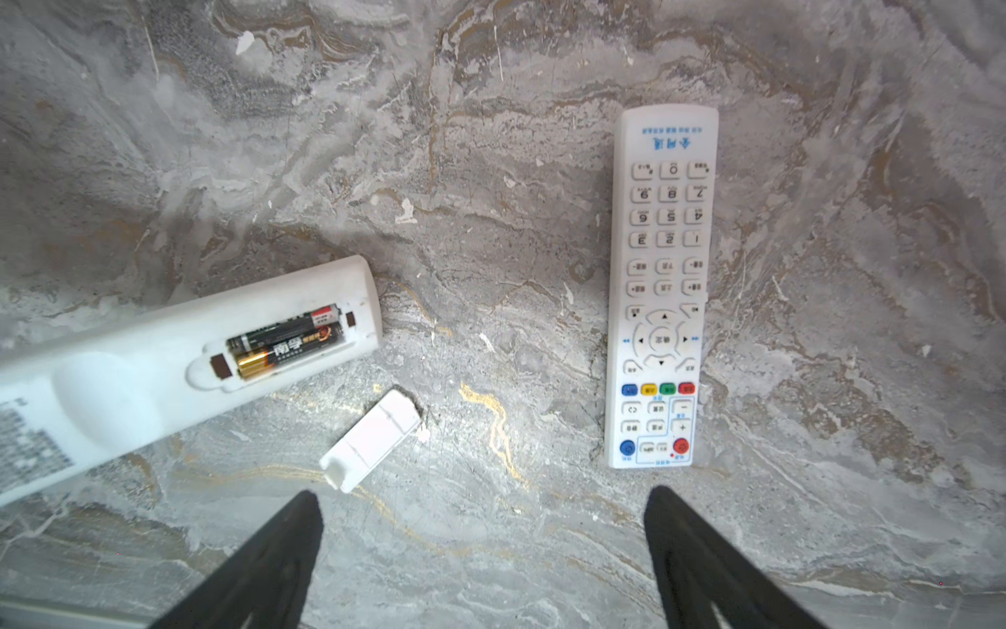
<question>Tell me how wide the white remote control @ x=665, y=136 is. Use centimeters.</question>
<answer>5.0 centimeters.</answer>
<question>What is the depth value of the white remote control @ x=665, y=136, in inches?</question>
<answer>6.9 inches.</answer>
